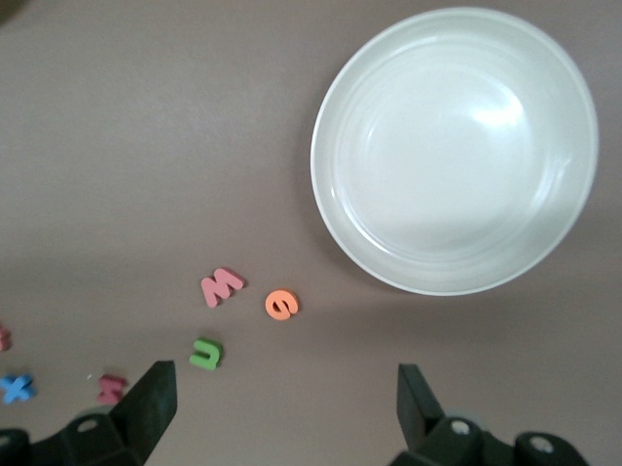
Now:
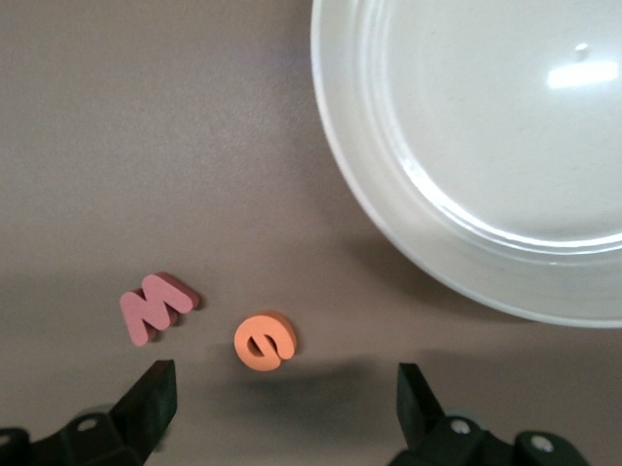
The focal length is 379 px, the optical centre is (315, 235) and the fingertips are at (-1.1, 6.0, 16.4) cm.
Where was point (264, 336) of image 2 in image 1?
[282, 301]
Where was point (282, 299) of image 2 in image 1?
[290, 281]
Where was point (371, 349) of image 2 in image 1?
[337, 307]
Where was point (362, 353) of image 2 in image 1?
[333, 309]
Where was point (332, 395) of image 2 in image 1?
[317, 332]
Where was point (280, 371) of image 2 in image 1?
[290, 320]
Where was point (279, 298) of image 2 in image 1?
[289, 280]
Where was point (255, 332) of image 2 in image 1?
[276, 299]
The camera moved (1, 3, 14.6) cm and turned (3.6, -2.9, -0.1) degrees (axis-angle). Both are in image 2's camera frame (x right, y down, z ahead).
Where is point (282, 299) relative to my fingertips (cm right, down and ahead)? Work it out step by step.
Match in image 1: (290, 281)
Lens distortion: small
Without the rotation = (290, 281) rotated by (-3.6, 2.9, 0.1) degrees = (309, 305)
Shift in x = 309 − 282 = 27 px
Pixels from centre = 309 − 315 = -6 px
Depth = (focal length × move right − pixels from centre × move ahead) / shift = (379 × 1 − (-6) × 14.6) / 27 = (379 − (-87.6)) / 27 = 466.6 / 27 = 17.3 cm
Right of the camera = (x − centre x) × depth / focal length = (282 − 315) × 17.3 / 379 = -1.5 cm
Down from the camera = (y − centre y) × depth / focal length = (299 − 235) × 17.3 / 379 = 2.9 cm
Offset = (right, down, depth) − fingertips = (-1.5, 2.9, 17.3) − (-1.1, 6.0, 16.4) = (-0.4, -3.1, 0.9) cm
Would closing now pinch that exact spot? no
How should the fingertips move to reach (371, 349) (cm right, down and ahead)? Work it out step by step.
Match in image 1: (337, 307)
Lens distortion: small
Without the rotation = (337, 307) rotated by (-3.6, 2.9, 0.1) degrees = (357, 332)
Shift in y = 332 − 349 = -17 px
Pixels from centre = 332 − 235 = 97 px
Depth = (focal length × move down − pixels from centre × move ahead) / shift = (379 × 3 − 97 × 14.6) / (-17) = (1137 − 1416.2) / (-17) = -279.2 / (-17) = 16.4 cm
Right of the camera = (x − centre x) × depth / focal length = (371 − 315) × 16.4 / 379 = 2.4 cm
Down from the camera = (y − centre y) × depth / focal length = (349 − 235) × 16.4 / 379 = 4.9 cm
Offset = (right, down, depth) − fingertips = (2.4, 4.9, 16.4) − (-1.1, 6.0, 16.4) = (3.5, -1.1, 0.0) cm
Would closing now pinch that exact spot? maybe
